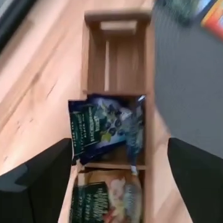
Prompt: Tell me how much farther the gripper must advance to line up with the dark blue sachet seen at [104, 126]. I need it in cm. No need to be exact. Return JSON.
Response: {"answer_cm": 9}

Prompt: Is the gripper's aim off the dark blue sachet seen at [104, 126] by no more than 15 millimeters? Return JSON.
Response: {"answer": false}

